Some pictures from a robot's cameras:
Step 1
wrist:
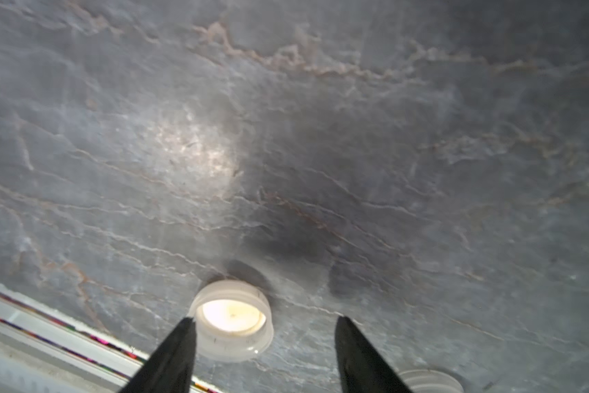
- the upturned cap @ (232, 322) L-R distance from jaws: 17 millimetres to the left
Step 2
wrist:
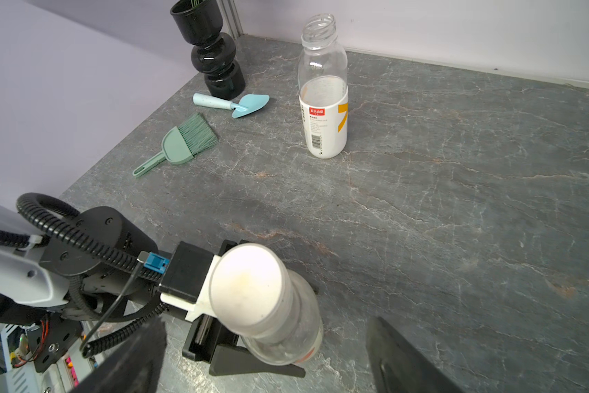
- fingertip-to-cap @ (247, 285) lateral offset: 9 millimetres to the left
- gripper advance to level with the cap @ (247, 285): 23 millimetres
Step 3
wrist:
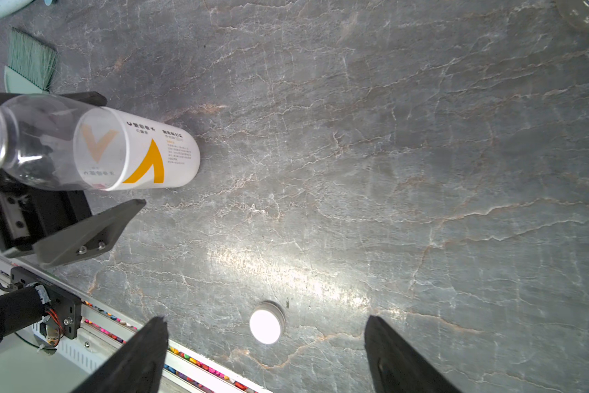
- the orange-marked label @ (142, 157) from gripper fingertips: 172 millimetres
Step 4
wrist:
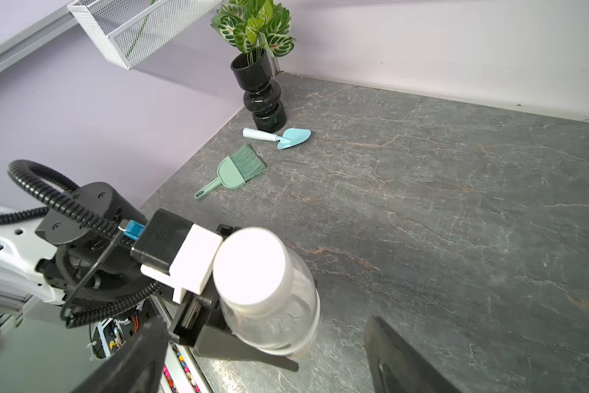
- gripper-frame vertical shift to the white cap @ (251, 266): 7 millimetres up
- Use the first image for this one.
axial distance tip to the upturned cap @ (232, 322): 19 millimetres
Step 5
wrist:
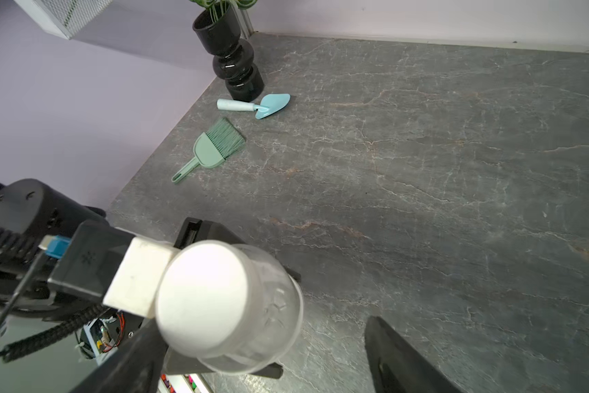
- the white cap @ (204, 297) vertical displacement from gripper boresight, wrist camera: 17 millimetres up
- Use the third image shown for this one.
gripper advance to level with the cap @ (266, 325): 110 millimetres
